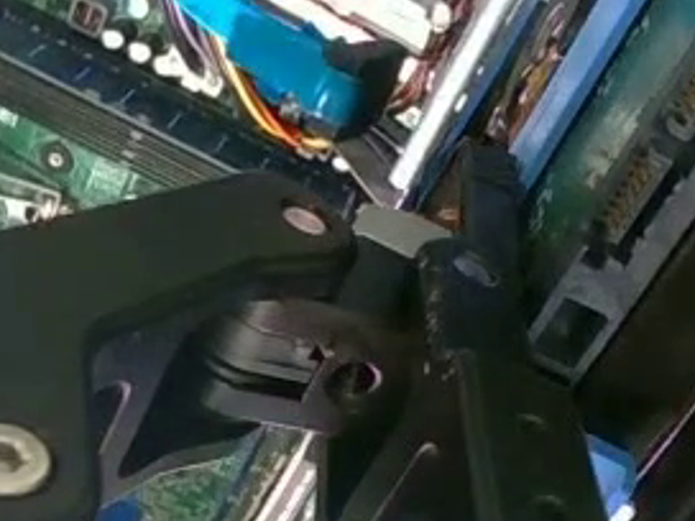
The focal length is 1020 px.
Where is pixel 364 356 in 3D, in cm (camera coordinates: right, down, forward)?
(0.2, 1.0, 10.6)

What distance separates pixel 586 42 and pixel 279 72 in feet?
0.149

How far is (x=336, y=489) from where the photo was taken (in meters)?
0.107

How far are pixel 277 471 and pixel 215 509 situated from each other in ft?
0.361

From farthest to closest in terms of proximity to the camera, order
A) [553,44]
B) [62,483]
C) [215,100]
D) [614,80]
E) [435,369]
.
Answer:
[215,100] > [553,44] > [614,80] > [435,369] > [62,483]

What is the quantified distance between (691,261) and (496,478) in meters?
0.050

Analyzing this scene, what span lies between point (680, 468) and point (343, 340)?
0.149 ft

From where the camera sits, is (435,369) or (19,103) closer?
(435,369)

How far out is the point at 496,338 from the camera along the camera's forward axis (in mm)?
105

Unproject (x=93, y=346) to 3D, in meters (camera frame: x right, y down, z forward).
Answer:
(-0.020, 0.007, 0.083)

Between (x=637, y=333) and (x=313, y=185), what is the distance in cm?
23.4

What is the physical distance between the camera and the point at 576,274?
121 millimetres

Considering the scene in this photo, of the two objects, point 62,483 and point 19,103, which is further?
point 19,103

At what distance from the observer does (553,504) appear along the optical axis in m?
0.079

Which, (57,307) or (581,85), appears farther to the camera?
(581,85)

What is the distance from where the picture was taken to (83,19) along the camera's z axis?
34.5cm

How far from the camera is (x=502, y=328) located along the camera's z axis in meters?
0.107

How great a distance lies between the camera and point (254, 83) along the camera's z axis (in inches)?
11.96

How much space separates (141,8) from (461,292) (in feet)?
0.831

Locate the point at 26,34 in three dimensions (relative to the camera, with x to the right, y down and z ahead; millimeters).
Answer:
(-100, -71, 342)

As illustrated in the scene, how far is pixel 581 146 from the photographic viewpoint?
13.6 cm

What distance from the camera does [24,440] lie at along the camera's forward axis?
0.072 metres

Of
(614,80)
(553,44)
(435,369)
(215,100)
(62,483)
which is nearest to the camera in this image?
(62,483)
